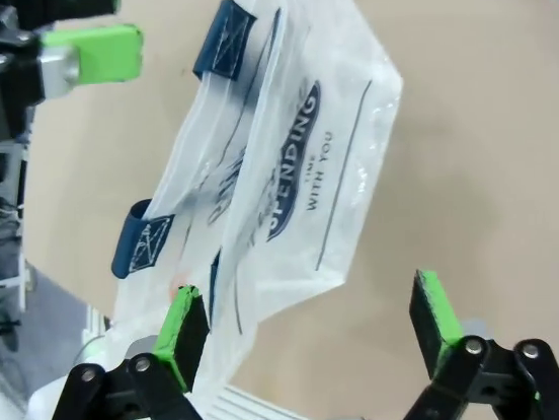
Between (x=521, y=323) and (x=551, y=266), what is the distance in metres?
0.07

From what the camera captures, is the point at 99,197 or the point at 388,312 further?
the point at 99,197

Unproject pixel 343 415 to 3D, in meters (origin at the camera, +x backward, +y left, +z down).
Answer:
(-0.404, -0.080, 0.255)

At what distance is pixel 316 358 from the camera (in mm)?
419

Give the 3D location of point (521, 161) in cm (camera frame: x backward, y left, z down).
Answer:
(-34.0, -26.4, -5.2)

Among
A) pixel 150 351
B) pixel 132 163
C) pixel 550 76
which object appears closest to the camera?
pixel 150 351

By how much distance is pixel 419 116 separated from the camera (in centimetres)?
38.2

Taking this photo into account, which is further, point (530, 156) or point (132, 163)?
point (132, 163)

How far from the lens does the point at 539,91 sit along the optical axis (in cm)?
33.0

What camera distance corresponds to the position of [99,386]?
0.08 metres

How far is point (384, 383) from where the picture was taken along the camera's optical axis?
15.29 inches

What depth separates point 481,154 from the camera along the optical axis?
357 mm

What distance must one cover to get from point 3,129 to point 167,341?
0.331 ft

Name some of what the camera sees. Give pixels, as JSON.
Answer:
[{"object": "bag", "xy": [286, 166]}]

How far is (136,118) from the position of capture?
532 millimetres

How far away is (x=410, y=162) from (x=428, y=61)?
12.3 centimetres

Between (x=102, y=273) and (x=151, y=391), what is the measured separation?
535 millimetres

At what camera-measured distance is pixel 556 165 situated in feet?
1.06
